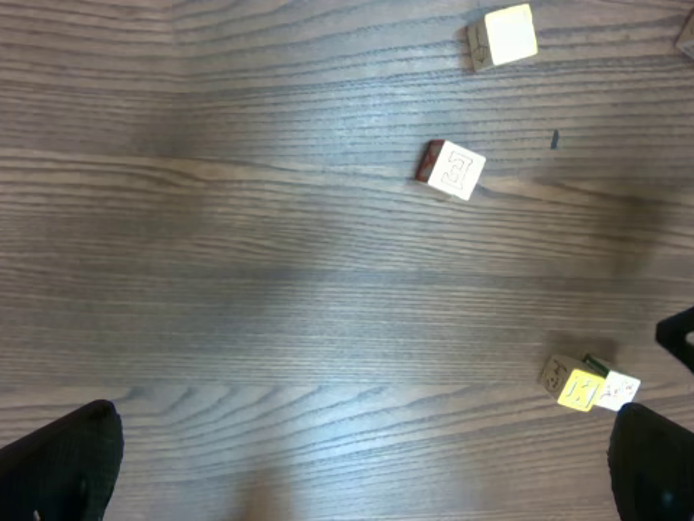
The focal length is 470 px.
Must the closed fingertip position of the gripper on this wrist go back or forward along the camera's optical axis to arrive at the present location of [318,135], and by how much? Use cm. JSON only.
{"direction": "forward", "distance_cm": 21.8}

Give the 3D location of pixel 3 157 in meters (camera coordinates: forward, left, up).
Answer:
(0.294, 0.213, 0.064)

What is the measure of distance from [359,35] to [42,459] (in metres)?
0.293

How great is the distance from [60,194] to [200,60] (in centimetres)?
12.4

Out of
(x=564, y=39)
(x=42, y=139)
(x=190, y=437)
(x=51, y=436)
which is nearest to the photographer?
(x=51, y=436)

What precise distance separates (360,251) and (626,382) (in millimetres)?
229

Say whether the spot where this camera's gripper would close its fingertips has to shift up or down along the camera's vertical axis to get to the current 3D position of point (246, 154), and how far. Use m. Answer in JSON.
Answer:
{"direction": "up", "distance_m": 0.104}

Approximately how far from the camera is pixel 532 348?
0.371m

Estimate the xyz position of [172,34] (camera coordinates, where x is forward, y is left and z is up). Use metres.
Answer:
(0.289, 0.107, 0.139)

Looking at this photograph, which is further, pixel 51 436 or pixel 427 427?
pixel 427 427

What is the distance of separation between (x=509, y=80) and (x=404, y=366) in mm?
221

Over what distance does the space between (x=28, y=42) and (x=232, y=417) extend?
278 mm

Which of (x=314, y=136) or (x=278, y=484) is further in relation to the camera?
(x=278, y=484)

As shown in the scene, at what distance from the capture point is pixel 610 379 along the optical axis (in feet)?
1.146

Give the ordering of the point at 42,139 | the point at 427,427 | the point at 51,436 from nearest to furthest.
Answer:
the point at 51,436 → the point at 42,139 → the point at 427,427

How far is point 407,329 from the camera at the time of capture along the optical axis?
35.4 cm

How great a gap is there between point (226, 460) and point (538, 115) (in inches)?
13.61

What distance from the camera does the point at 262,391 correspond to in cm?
35.2

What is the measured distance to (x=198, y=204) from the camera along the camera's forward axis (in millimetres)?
315

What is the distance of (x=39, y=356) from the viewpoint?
0.326 meters

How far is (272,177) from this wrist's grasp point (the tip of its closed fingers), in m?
0.243

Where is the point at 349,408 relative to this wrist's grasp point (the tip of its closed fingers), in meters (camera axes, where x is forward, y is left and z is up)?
(0.269, 0.000, -0.081)

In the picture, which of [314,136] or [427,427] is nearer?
[314,136]

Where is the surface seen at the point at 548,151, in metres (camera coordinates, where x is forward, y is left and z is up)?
(0.334, -0.145, 0.079)

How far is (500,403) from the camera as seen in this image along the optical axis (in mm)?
380

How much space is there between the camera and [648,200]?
35.2 centimetres

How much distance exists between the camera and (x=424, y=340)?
0.358 meters
